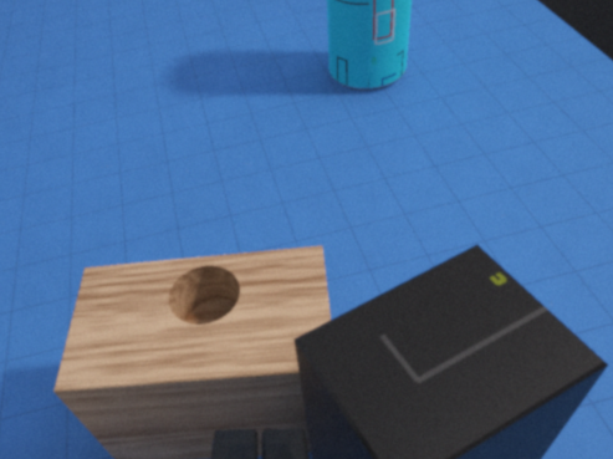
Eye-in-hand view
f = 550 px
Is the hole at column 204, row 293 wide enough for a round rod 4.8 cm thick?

No

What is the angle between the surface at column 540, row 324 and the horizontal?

Approx. 0 deg

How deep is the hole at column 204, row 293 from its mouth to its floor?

Approx. 2.1 cm

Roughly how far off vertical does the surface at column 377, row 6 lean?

Approx. 0 deg

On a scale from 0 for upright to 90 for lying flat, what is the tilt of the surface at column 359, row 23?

Approx. 0 deg

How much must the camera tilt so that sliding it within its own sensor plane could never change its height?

Approx. 43 deg

